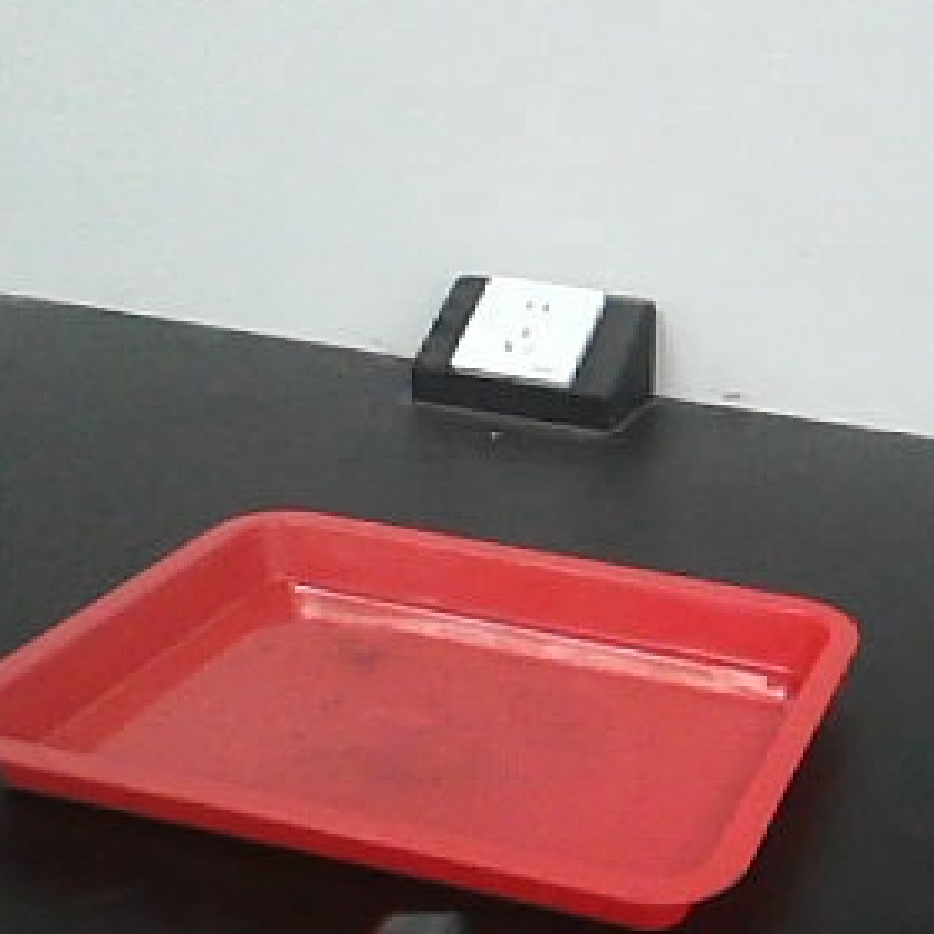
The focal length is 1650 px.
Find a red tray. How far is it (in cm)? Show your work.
Pixel: (560, 731)
Opposite edges: (37, 636), (791, 776)
Size in the image = sqrt((791 - 37)^2 + (776 - 636)^2) = 767 px
Real size: about 33.2 cm
Depth = focal length * real size / size in the image = 1650 * 33.2 / 767 = 71.4 cm
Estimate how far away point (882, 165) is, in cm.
106.7
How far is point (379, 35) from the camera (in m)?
1.131
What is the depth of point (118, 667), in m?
0.742
